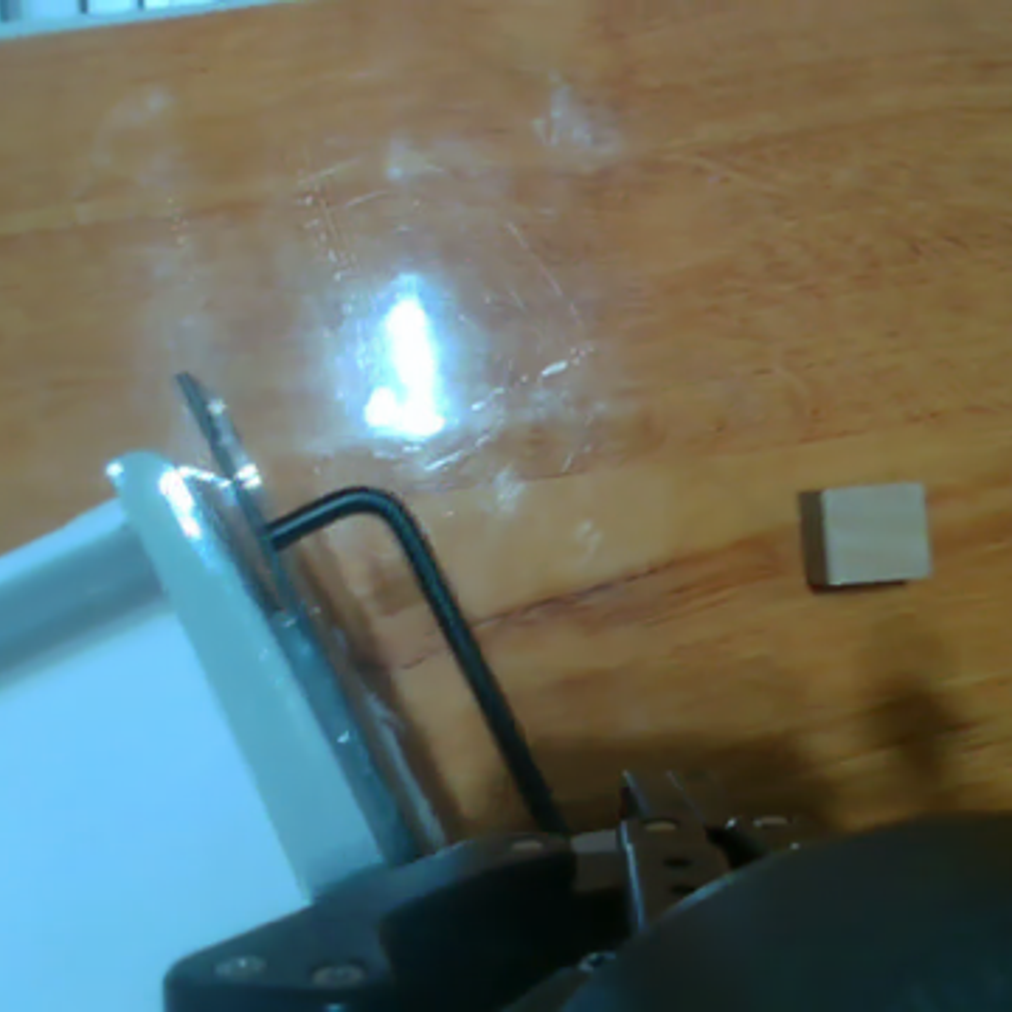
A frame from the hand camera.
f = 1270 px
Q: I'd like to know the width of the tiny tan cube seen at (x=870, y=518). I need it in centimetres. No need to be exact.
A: 4 centimetres.
